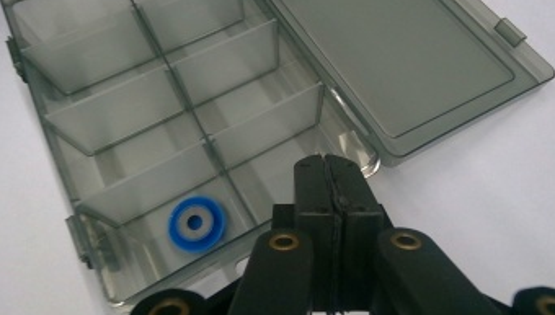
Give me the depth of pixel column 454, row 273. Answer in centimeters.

approx. 6.1 centimeters

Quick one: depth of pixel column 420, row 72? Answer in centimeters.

approx. 22.5 centimeters

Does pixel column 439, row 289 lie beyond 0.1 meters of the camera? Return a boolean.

false

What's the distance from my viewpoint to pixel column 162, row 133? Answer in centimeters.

approx. 21.3 centimeters

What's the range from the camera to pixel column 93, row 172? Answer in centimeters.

approx. 20.4 centimeters

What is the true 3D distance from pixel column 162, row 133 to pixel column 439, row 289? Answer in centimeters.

approx. 18.6 centimeters

